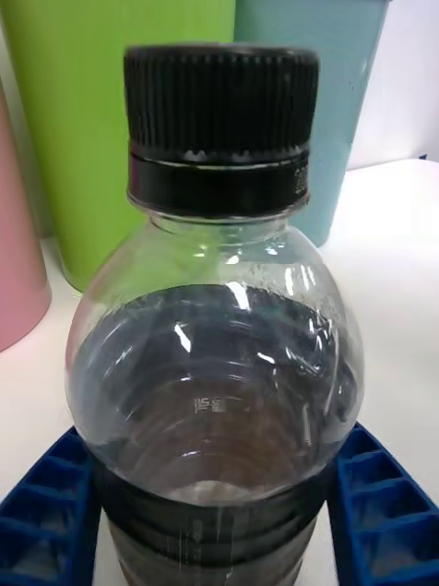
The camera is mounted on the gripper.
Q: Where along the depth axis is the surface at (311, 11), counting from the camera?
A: Roughly 26.4 cm.
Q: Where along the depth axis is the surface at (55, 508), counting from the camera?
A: Roughly 9.9 cm.
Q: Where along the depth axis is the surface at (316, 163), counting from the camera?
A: Roughly 33.3 cm.
